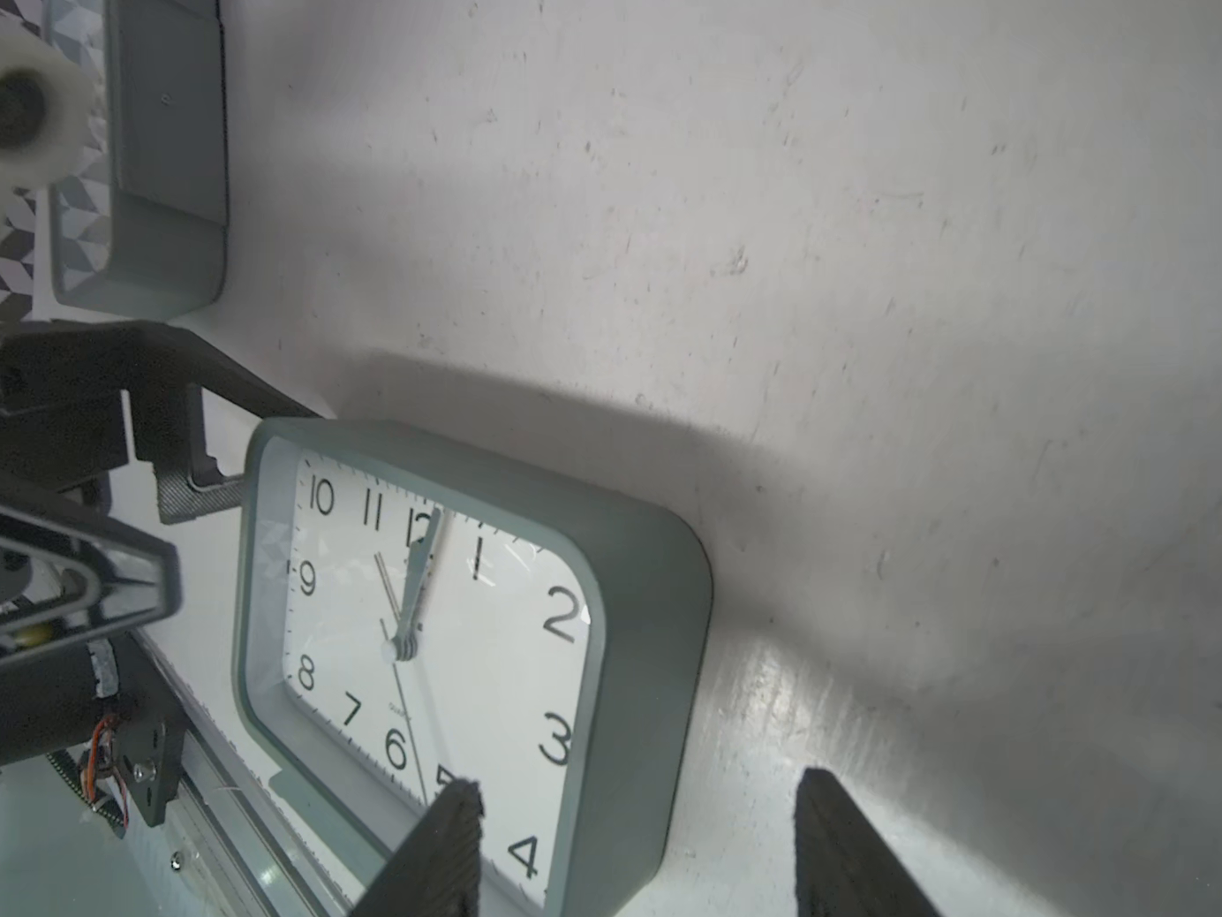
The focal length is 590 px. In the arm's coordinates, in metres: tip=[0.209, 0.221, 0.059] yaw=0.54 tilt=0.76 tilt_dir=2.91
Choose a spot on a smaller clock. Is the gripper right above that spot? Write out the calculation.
Smaller clock: pixel (478, 604)
Where the gripper would land: (712, 703)
Gap right in the image ≈ -0.067 m
Gap up in the image ≈ 0.016 m
Image right, in the arm's axes = (cos(yaw), sin(yaw)) = (cos(0.54), sin(0.54)) = (0.858, 0.514)
Image up, in the arm's axes = (-sin(yaw), cos(yaw)) = (-0.514, 0.858)
Move = gap right · image right + gap up · image up = -0.067 · (0.858, 0.514) + 0.016 · (-0.514, 0.858) = (-0.066, -0.021) m
Target = tip + move = (0.209, 0.221) + (-0.066, -0.021) = (0.143, 0.200) m
Length of the move = √((-0.066)² + (-0.021)²) = 0.069 m
Lined up (within 0.02 m)? 0.069 ≥ 0.02, so no
